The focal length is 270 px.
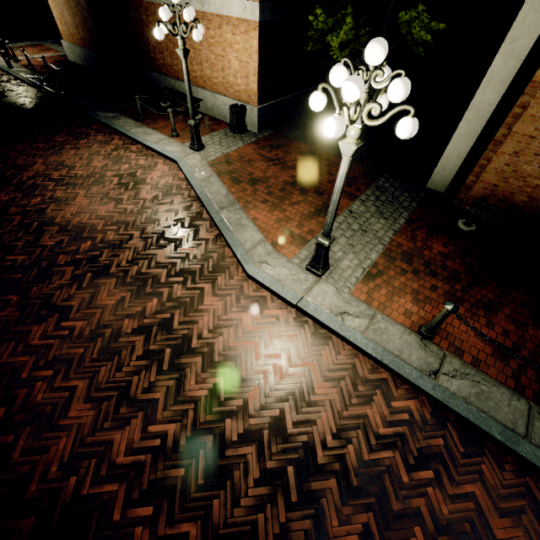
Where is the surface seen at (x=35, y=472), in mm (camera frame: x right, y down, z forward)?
(-2879, 2495, 3320)

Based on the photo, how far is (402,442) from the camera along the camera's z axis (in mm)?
3748

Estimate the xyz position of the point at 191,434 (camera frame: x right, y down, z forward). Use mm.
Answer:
(-1063, 2246, 3676)

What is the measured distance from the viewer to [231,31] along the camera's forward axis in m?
8.63

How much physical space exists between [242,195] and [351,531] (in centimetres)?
682

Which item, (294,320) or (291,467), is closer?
(291,467)

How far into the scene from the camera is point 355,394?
414cm

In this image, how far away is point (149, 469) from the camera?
3402 mm

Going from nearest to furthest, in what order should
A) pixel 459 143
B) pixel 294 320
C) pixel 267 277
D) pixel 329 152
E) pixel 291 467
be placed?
pixel 291 467
pixel 294 320
pixel 267 277
pixel 459 143
pixel 329 152

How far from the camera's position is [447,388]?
413 centimetres

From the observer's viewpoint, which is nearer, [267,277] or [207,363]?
[207,363]

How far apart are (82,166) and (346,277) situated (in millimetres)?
8353

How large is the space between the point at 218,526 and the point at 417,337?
396cm

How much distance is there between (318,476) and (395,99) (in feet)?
15.2

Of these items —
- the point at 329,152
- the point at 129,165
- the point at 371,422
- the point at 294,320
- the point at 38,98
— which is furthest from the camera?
the point at 38,98

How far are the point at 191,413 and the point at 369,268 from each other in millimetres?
4269

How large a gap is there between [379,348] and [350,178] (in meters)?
5.63

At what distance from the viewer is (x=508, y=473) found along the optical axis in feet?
11.7

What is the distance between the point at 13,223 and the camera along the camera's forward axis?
6312mm

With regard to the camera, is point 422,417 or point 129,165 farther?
point 129,165

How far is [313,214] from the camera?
6.96m

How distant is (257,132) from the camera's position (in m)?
10.1

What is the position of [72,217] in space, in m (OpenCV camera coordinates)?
(-4.81, -1.28, 6.57)
